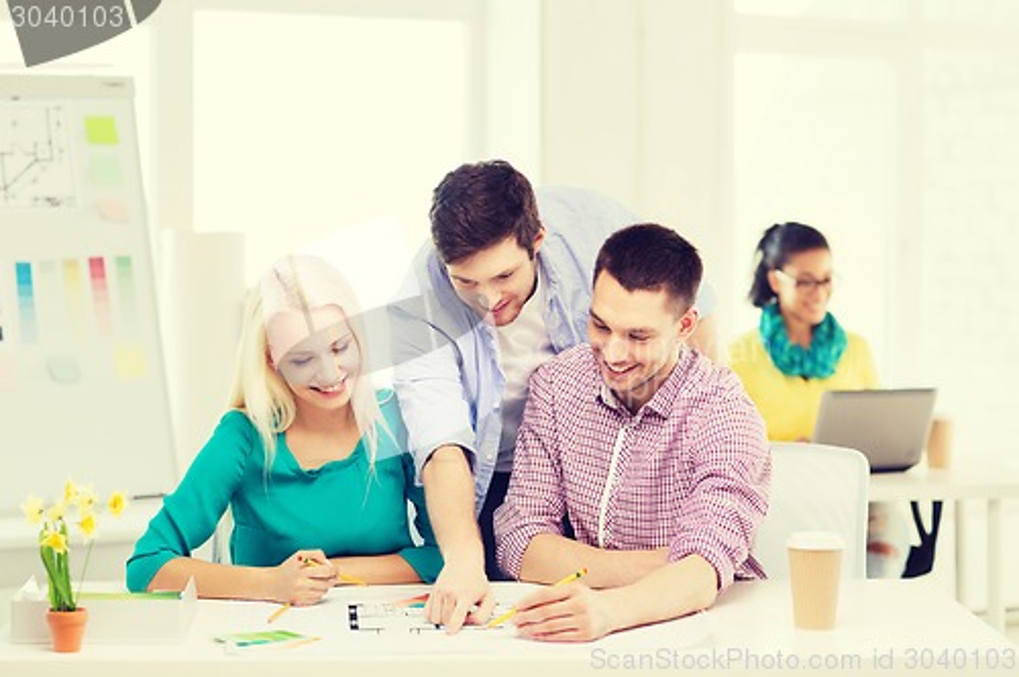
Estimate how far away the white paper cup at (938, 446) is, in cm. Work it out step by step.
Edge pixels: (938, 417), (938, 470)
Actual size ≈ 14.2 cm
Apparent size = 470 − 417 = 53 px
Focal length ≈ 1570 px
Distance from the camera = focal length × actual size ÷ apparent size = 1570 × 14.2 ÷ 53 = 420.6 cm
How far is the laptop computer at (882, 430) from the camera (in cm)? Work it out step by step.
Edge pixels: (814, 431), (930, 431)
Actual size ≈ 29.5 cm
Apparent size = 930 − 814 = 116 px
Distance from the camera = focal length × actual size ÷ apparent size = 1570 × 29.5 ÷ 116 = 399.3 cm
